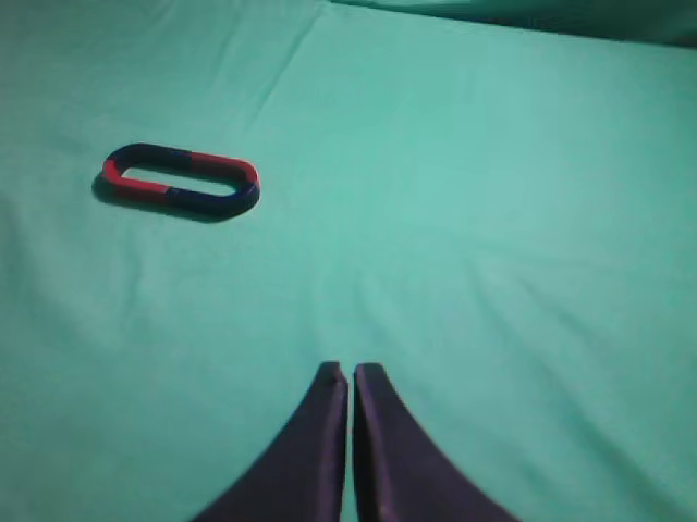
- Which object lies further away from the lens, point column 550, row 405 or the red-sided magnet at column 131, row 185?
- The red-sided magnet at column 131, row 185
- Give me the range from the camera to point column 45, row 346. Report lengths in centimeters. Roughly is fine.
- About 45 cm
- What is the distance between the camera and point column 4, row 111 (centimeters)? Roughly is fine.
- About 66 cm
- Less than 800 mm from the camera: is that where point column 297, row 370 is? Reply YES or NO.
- YES
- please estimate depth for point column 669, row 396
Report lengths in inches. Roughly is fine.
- About 16 in
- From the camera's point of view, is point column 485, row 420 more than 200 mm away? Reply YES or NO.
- YES
